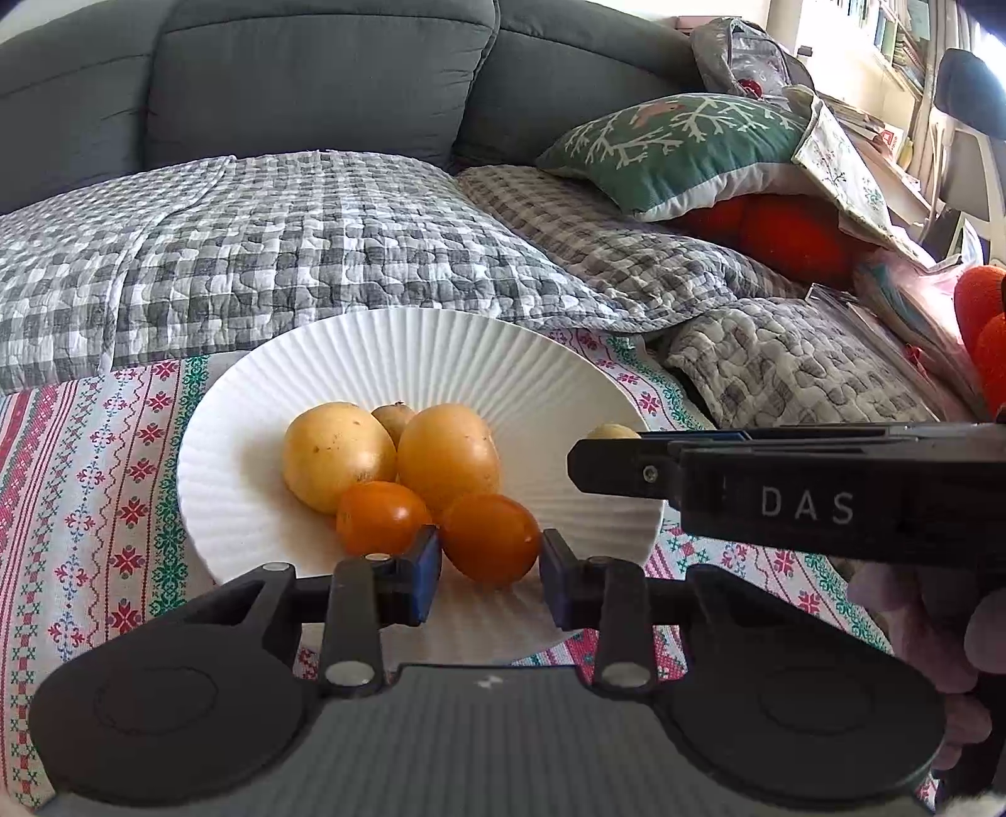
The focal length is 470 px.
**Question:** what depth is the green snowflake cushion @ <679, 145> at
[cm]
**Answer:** 38.5 centimeters

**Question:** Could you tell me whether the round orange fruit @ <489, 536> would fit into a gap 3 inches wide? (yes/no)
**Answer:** yes

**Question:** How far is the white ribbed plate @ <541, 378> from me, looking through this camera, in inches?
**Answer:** 10.1 inches

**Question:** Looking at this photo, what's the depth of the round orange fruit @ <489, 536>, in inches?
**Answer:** 5.7 inches

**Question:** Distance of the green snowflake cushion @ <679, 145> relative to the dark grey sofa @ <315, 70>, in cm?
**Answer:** 56.1 centimeters

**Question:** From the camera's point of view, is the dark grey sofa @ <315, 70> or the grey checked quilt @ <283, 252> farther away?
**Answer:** the dark grey sofa

